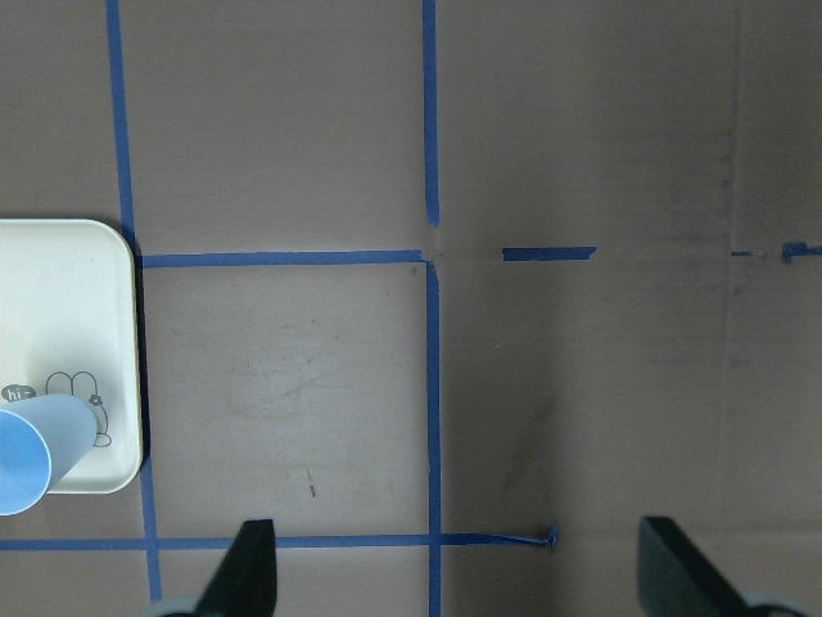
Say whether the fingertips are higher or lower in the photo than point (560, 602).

higher

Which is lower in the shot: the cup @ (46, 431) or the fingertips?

the fingertips

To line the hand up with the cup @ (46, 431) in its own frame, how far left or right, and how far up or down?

27.1cm left / 5.4cm down

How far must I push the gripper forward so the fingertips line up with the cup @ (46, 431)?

25.2cm

